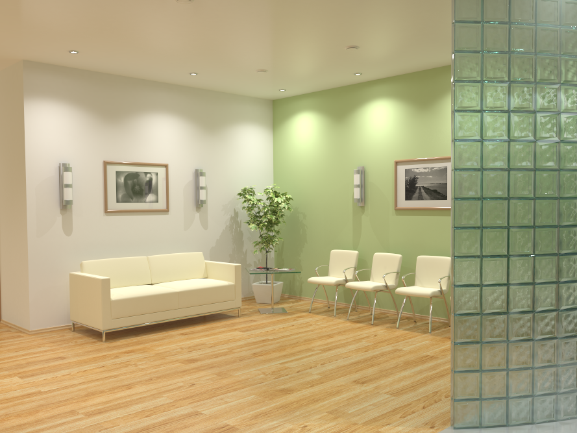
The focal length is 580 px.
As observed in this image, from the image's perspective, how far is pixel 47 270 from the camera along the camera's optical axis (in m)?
7.23

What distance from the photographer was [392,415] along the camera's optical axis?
4250mm

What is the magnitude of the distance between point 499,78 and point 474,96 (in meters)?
0.21

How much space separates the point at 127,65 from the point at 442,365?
5.19 metres

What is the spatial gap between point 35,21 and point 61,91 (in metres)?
1.86

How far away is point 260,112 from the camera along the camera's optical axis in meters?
9.68

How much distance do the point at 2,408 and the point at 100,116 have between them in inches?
169

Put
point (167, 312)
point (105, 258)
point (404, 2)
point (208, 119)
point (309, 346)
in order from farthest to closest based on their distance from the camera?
point (208, 119) → point (105, 258) → point (167, 312) → point (309, 346) → point (404, 2)

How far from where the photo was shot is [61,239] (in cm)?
735

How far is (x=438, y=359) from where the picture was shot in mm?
5767

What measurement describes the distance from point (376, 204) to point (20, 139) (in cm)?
479

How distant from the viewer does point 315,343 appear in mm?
6465

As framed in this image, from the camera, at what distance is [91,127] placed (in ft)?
25.0

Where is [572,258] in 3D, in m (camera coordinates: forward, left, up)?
(4.10, -2.03, -0.30)

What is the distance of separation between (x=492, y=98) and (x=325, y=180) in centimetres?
516

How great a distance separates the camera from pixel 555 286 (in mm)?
4065

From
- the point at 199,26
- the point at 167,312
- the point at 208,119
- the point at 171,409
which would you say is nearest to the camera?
the point at 171,409

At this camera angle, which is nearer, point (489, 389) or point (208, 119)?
point (489, 389)

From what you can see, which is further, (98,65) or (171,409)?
(98,65)

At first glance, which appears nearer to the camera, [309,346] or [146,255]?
[309,346]

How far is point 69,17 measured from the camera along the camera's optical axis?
5463 millimetres

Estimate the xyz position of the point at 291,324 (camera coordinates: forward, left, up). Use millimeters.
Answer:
(7488, -43, -1415)

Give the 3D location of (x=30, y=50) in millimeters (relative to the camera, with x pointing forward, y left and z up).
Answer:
(6631, 2951, 1890)
